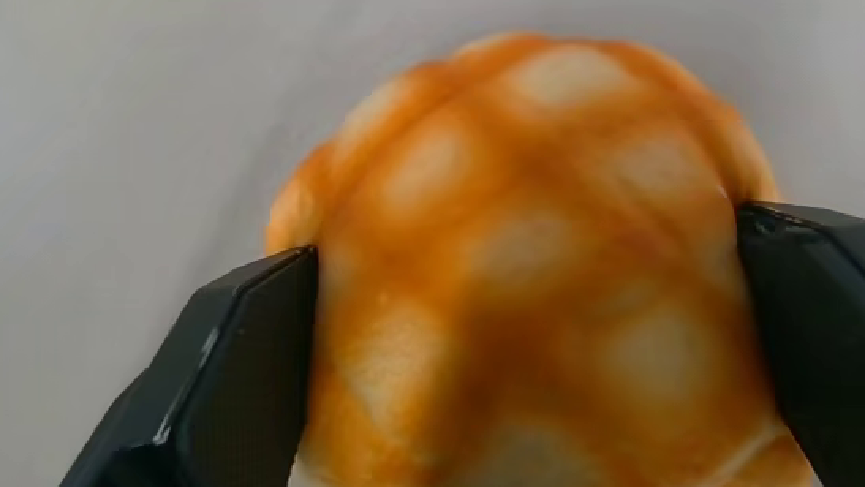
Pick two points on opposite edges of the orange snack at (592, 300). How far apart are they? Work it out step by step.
Physical size ≈ 5.9 cm
Endpoints: (315, 335), (743, 281)
Size in the image = √((743 - 315)² + (335 - 281)²) = 431 px
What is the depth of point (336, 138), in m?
0.100
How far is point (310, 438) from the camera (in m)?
0.085
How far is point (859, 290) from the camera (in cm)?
6.6
